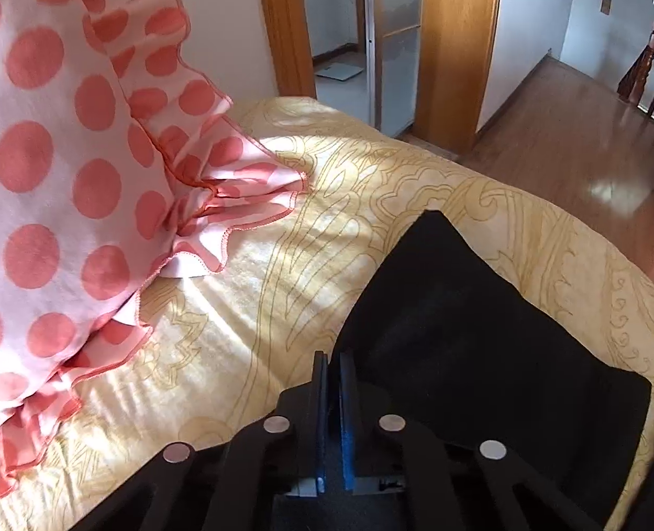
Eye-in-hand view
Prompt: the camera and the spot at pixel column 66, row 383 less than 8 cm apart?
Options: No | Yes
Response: No

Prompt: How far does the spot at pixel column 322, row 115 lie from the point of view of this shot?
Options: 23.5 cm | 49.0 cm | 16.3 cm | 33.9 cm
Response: 23.5 cm

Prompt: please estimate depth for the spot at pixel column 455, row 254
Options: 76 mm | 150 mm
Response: 150 mm

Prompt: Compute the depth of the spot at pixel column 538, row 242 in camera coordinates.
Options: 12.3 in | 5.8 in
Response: 5.8 in

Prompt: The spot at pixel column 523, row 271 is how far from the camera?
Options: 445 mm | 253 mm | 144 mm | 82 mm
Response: 144 mm

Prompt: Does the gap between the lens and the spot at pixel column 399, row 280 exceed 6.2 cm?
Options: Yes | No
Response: Yes

